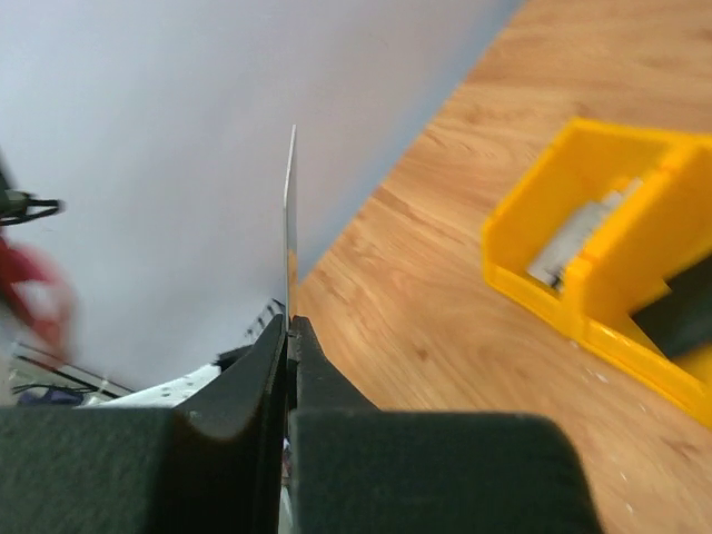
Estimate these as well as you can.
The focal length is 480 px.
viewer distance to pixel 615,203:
19.3 inches
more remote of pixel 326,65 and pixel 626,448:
pixel 326,65
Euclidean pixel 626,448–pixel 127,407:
16.9 inches
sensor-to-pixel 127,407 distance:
1.3 inches
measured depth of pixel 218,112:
29.0 inches
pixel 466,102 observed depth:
31.1 inches
